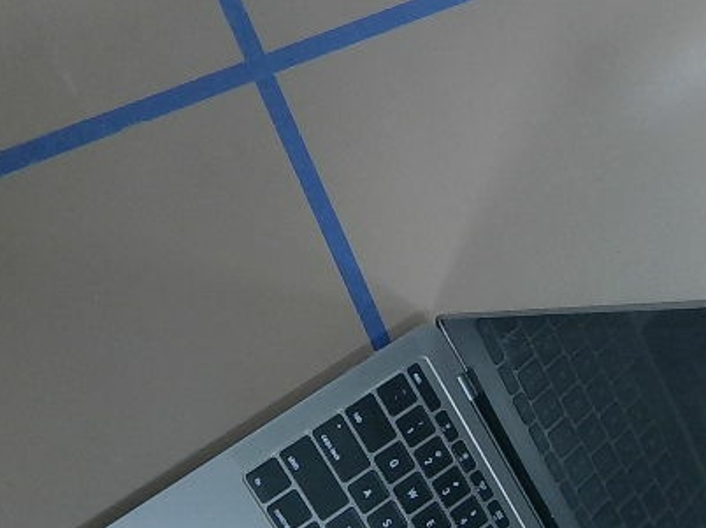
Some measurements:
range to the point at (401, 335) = 41.5 cm.
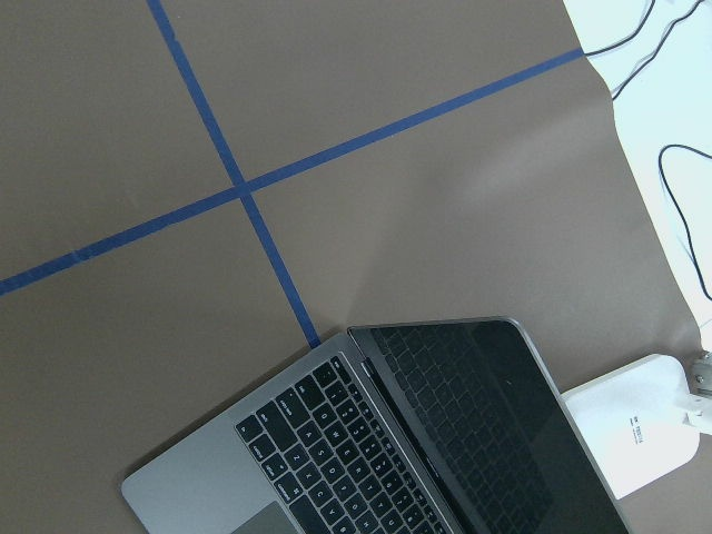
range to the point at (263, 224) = 44.1 cm.
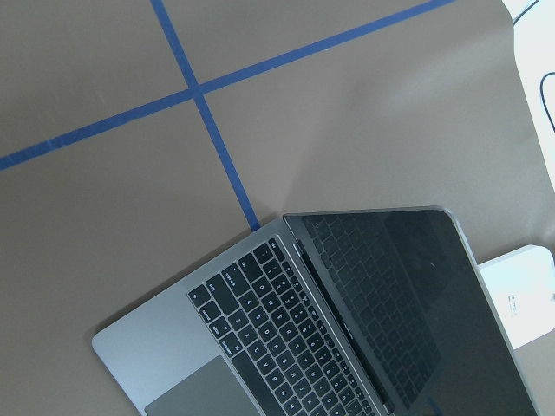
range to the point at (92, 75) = 36.0 cm.
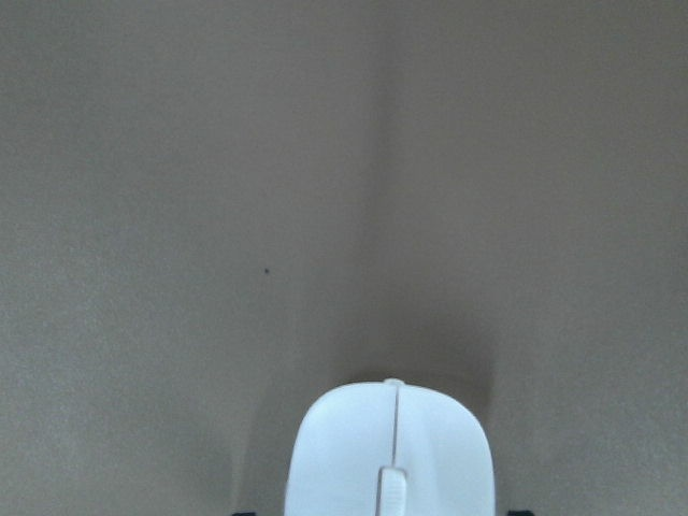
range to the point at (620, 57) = 14.6 cm.
